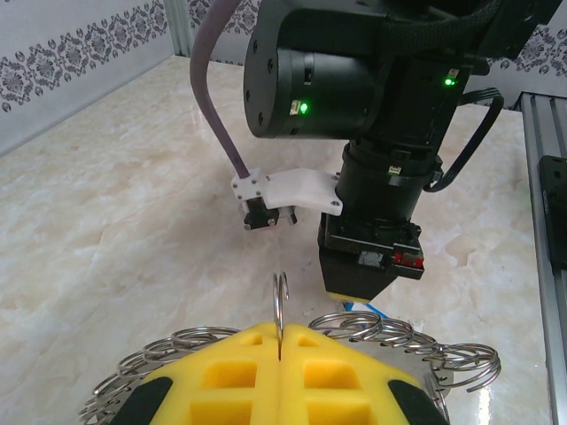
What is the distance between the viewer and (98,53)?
657 mm

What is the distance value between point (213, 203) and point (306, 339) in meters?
0.361

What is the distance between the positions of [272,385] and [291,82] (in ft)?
0.424

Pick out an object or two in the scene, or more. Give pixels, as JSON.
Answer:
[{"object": "large grey metal keyring", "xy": [280, 299]}]

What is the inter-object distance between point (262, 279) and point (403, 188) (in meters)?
0.182

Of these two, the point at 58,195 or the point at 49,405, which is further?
the point at 58,195

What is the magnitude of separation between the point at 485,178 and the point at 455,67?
337mm

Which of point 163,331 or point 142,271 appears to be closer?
point 163,331

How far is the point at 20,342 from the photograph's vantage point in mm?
305

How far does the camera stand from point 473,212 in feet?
1.333

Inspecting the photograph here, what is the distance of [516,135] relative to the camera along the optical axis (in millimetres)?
520

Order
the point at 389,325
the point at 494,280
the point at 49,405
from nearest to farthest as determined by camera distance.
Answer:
the point at 389,325
the point at 49,405
the point at 494,280

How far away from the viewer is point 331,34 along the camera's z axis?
0.503ft

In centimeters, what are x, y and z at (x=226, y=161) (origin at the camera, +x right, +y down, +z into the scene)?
(-7.2, -7.6, 49.1)

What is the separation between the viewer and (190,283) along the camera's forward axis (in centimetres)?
34.6

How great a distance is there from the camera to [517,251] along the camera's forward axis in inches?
14.29

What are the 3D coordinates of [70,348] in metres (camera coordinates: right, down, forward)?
(-0.181, 0.116, 0.301)

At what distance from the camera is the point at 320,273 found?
1.152 feet
